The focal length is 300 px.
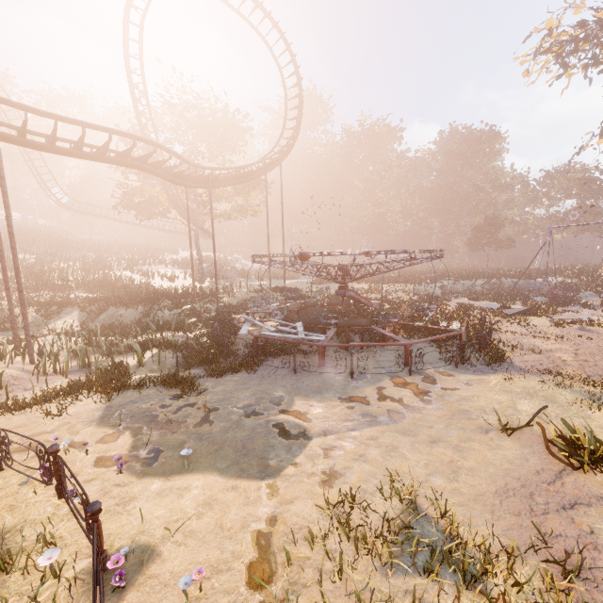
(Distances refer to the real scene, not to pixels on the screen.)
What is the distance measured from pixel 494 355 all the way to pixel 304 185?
209 ft

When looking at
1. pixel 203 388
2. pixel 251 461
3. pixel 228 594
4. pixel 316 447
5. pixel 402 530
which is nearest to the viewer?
pixel 228 594

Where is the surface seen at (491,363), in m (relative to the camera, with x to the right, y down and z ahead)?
(6.61, 2.15, 10.49)

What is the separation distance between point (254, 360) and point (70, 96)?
9454cm

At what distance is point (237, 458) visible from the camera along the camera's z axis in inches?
244

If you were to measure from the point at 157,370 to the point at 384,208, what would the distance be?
77170mm

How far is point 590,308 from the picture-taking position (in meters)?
22.4

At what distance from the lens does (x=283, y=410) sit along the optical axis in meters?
8.11

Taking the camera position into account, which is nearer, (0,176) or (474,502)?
(474,502)

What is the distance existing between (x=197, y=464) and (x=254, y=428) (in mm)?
1581

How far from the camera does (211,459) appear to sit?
619 cm

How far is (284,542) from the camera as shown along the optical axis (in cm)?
432

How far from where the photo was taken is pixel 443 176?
6419 centimetres

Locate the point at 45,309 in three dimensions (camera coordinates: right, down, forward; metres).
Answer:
(-16.37, 0.51, 19.30)

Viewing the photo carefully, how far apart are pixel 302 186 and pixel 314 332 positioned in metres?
60.2

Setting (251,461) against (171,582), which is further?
(251,461)

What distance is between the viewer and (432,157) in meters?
78.2

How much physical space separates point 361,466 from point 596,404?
21.8 feet

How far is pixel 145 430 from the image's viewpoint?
24.1 feet

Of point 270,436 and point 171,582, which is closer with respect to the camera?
point 171,582

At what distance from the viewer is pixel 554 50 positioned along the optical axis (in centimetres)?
2609

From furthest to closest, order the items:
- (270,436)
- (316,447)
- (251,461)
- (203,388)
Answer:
(203,388) > (270,436) > (316,447) > (251,461)

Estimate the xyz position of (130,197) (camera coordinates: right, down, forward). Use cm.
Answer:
(-2003, -1219, 3531)
